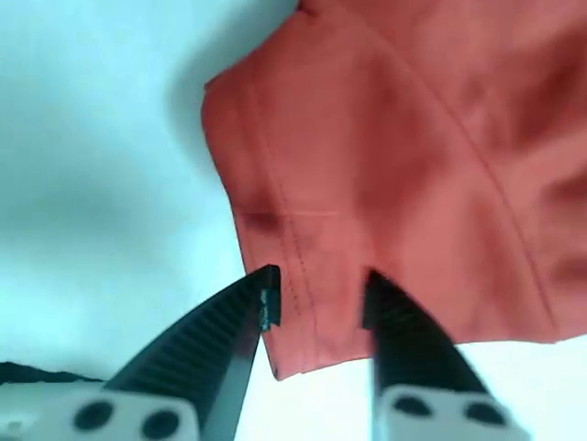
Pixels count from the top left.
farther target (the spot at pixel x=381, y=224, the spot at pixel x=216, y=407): spot at pixel x=381, y=224
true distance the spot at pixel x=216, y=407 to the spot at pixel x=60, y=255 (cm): 9.9
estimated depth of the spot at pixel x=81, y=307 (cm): 15.4
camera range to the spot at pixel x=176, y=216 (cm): 14.3
